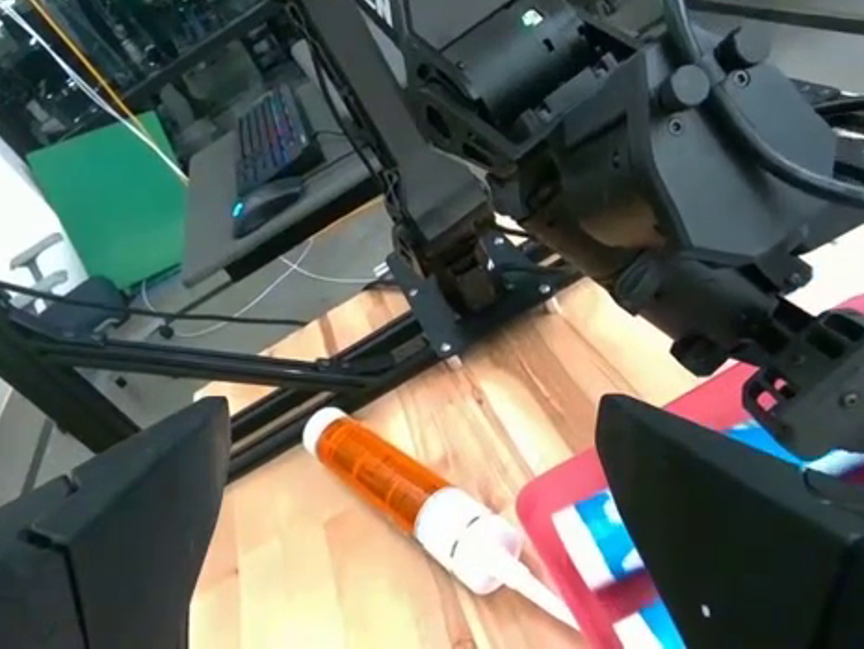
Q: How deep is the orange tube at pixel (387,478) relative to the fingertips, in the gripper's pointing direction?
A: Approx. 291 mm.
